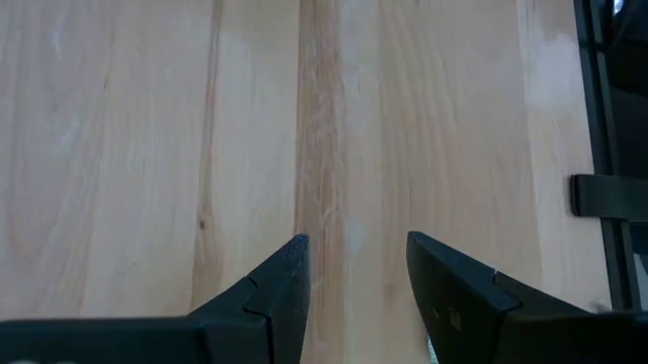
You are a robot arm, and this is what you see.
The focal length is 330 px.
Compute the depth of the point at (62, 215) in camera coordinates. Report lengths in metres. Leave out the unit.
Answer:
0.156
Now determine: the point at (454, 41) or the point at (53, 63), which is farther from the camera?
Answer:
point at (454, 41)
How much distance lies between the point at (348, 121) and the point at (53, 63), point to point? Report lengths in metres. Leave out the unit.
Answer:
0.158
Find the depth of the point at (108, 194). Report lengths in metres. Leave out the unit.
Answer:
0.162
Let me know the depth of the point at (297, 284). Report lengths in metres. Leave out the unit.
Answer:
0.080
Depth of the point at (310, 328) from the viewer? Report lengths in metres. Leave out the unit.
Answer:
0.170
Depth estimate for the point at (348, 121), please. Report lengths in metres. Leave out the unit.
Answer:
0.192
